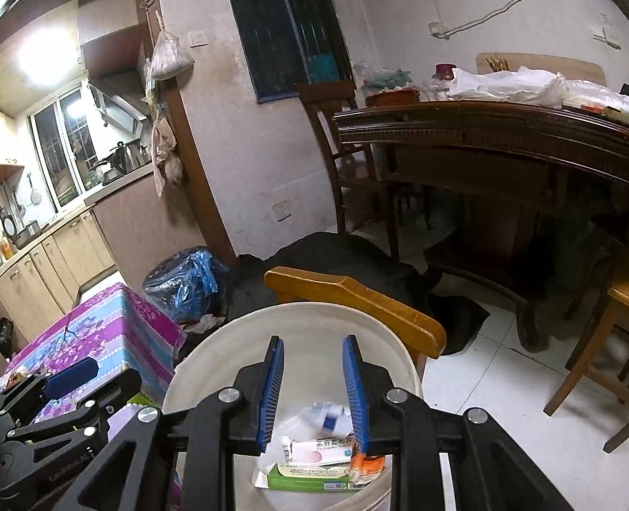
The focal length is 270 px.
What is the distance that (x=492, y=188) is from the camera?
0.471 m

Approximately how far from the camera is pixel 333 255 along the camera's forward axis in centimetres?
123.8

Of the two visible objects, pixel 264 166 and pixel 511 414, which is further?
pixel 264 166

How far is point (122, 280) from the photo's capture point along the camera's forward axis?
2059mm

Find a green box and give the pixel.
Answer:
(310,477)

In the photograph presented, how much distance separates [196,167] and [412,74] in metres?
1.387

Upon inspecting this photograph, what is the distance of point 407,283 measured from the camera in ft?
3.066

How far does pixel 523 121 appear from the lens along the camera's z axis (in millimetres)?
271

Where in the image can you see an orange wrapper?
(367,464)

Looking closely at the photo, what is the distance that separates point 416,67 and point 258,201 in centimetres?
129.5

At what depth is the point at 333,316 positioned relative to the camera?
0.992ft

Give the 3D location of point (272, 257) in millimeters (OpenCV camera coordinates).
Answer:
(-218, 8, 1394)

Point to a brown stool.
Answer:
[624, 327]

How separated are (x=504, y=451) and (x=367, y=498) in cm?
13.9

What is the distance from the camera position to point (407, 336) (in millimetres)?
258

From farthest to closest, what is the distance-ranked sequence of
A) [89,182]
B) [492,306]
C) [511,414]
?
[89,182], [492,306], [511,414]

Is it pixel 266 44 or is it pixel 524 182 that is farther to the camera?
pixel 266 44

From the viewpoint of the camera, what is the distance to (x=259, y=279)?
1.122m

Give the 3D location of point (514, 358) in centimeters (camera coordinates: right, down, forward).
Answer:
(67.8, 33.3, 68.3)

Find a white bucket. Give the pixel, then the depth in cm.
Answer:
(208, 358), 28.5 cm

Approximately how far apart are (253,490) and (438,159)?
0.734 metres
